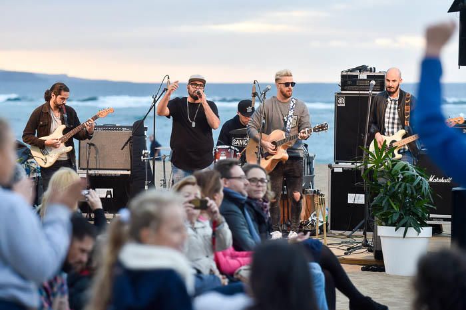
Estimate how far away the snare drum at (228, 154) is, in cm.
1924.4
